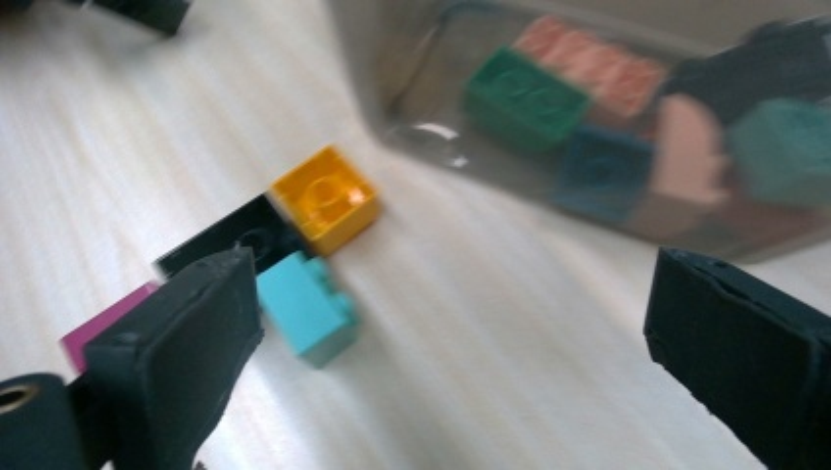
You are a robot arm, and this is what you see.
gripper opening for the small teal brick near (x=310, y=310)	0.02 m
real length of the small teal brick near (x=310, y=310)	0.04 m
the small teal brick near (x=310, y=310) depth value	0.14 m
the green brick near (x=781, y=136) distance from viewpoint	0.15 m
